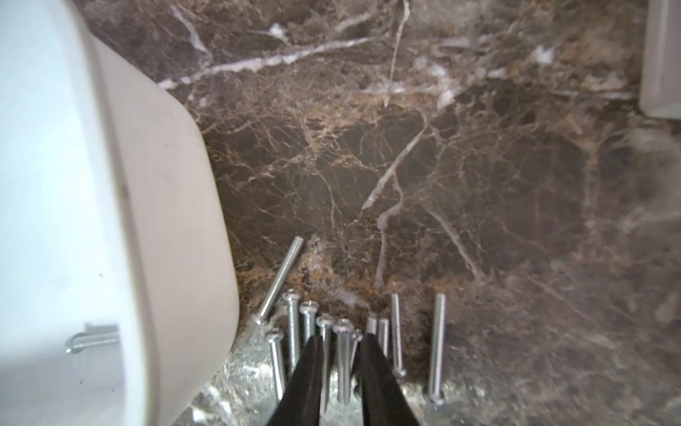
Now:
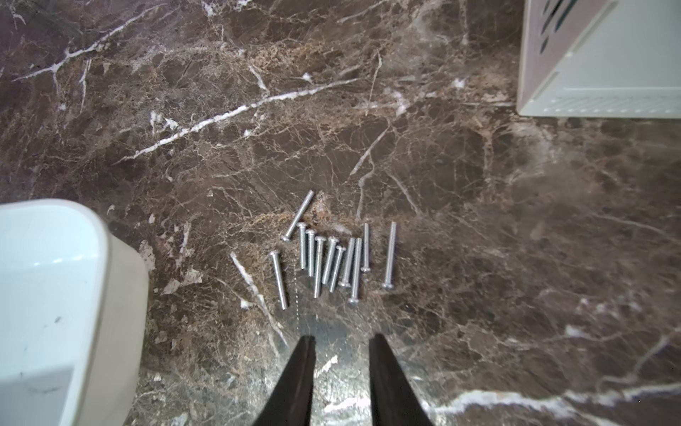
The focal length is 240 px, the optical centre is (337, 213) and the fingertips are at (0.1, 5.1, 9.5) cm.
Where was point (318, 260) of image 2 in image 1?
[323, 355]
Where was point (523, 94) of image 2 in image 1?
[660, 78]
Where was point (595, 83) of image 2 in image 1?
out of view
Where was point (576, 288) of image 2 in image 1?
out of view
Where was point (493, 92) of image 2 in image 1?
[602, 74]
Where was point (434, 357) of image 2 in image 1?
out of view
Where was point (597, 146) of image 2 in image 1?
out of view
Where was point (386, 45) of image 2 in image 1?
out of view
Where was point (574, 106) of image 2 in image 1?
out of view
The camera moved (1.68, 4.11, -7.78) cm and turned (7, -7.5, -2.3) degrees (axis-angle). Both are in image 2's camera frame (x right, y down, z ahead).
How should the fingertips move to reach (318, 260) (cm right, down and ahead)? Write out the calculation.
Match in image 1: (323, 355)
Lens distortion: small
Corrected for the turn = (323, 355) rotated by (-7, 7.5, 2.3) degrees = (348, 398)
Shift in y = 398 - 260 = 138 px
Pixels from centre = 398 - 213 = 185 px
Depth = (focal length × move down - pixels from centre × move ahead) / shift = (240 × 4.11 - 185 × (-7.78)) / 138 = (986.4 - (-1439.3)) / 138 = 2425.7 / 138 = 17.6 cm
Right of the camera ≈ -1.4 cm
Down from the camera ≈ 3.2 cm
Offset = (right, down, depth) - fingertips = (-1.4, 3.2, 17.6) - (0.1, 5.1, 9.5) = (-1.5, -1.9, 8.1) cm
Between the fingers? no
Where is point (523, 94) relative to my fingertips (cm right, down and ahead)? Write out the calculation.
Match in image 1: (660, 78)
Lens distortion: small
Corrected for the turn = (660, 78) rotated by (-7, 7.5, 2.3) degrees = (746, 106)
Shift in x = 746 - 523 = 223 px
Pixels from centre = 746 - 337 = 409 px
Depth = (focal length × move right - pixels from centre × move ahead) / shift = (240 × 1.68 - 409 × (-7.78)) / 223 = (403.2 - (-3182.02)) / 223 = 3585.22 / 223 = 16.1 cm
Right of the camera ≈ 12.5 cm
Down from the camera ≈ -7.5 cm
Offset = (right, down, depth) - fingertips = (12.5, -7.5, 16.1) - (0.1, 5.1, 9.5) = (12.4, -12.6, 6.6) cm
Between the fingers? no
